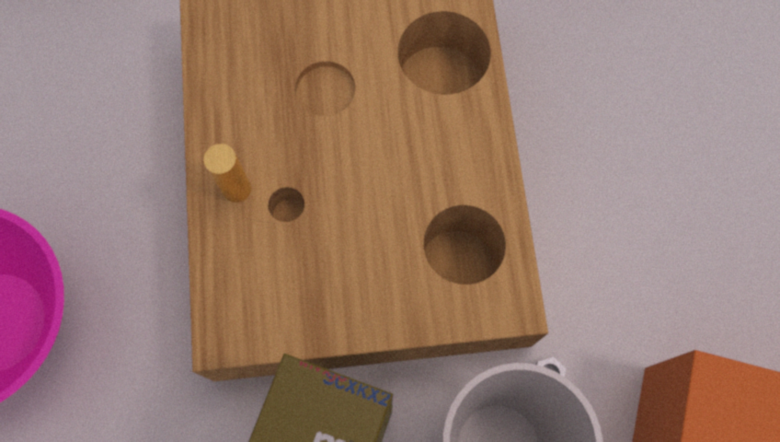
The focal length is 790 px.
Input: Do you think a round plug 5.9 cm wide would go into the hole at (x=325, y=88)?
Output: no
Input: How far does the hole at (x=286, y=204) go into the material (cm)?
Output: approx. 2.0 cm
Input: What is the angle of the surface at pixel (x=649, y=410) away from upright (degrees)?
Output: approx. 0°
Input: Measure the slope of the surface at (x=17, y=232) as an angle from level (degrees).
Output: approx. 65°
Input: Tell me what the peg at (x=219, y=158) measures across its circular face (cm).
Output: approx. 1.6 cm
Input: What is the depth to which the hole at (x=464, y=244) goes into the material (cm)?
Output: approx. 5.1 cm
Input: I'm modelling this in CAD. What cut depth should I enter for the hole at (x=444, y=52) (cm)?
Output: approx. 4.2 cm
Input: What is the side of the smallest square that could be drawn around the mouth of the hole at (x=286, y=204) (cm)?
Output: approx. 2.0 cm
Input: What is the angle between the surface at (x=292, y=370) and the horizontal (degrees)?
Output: approx. 0°
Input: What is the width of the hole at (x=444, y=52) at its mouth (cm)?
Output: approx. 5.4 cm
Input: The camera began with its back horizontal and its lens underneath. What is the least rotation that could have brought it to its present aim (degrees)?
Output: approx. 17°
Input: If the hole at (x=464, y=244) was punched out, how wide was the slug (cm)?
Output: approx. 4.4 cm
